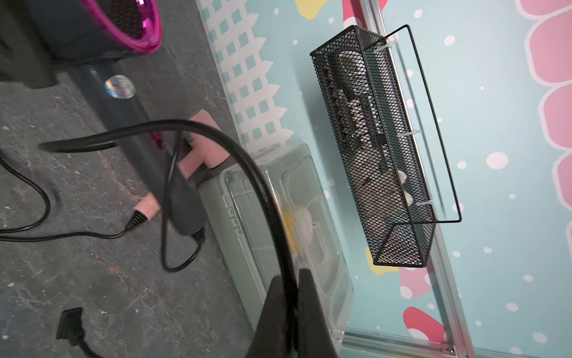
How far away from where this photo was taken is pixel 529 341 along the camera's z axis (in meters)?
0.47

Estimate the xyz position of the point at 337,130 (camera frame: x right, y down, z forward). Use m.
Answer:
(0.087, -0.078, 0.376)

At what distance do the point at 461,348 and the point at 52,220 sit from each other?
79.8cm

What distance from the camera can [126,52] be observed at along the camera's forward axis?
13.5cm

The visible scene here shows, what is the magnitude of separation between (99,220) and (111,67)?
0.991 feet

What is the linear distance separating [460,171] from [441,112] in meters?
0.12

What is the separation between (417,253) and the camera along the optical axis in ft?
1.17

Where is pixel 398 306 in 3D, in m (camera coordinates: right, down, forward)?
(0.287, 0.299, 0.586)

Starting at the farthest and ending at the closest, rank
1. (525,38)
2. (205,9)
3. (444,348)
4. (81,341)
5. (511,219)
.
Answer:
(205,9), (444,348), (511,219), (525,38), (81,341)

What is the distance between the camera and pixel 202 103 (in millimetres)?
562

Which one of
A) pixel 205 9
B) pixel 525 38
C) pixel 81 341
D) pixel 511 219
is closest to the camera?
pixel 81 341

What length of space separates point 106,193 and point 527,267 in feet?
2.56

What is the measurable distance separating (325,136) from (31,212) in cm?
53.3

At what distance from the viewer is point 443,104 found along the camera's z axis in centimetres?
43.9

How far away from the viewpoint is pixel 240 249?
47.0 centimetres

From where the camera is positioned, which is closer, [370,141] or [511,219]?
[370,141]

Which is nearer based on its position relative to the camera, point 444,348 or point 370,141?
point 370,141

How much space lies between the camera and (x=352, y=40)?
325mm

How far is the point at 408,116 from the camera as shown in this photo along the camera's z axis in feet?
1.42

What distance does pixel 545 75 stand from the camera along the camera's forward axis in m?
0.36

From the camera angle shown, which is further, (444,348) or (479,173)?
(444,348)

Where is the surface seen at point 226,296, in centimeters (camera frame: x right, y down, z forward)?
(-13.6, 24.8, 52.8)

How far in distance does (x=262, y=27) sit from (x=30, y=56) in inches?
21.99
